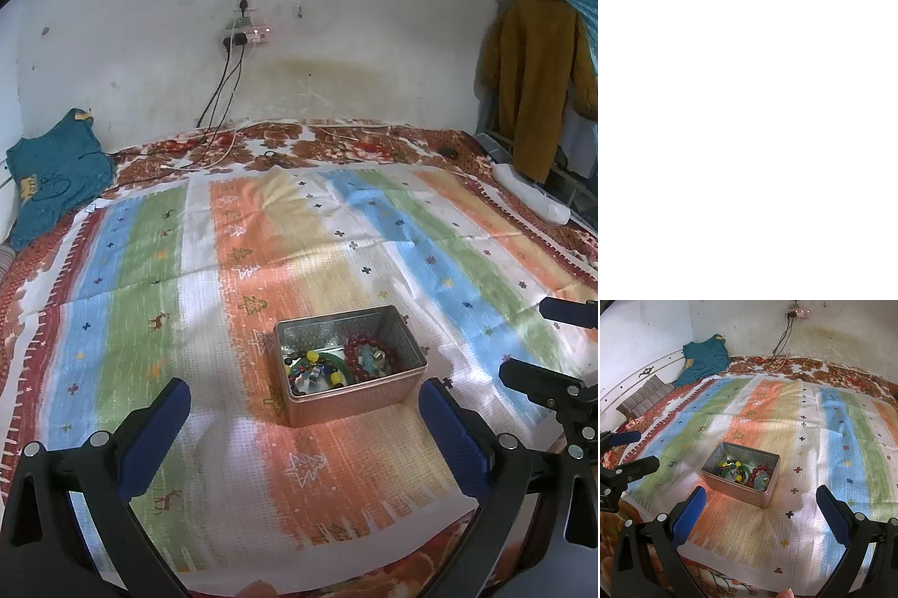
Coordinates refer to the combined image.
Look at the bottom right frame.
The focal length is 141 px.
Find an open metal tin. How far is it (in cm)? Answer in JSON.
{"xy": [774, 474], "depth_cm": 25.5}
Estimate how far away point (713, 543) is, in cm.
19.9
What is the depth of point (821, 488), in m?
0.103
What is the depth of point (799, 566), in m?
0.170
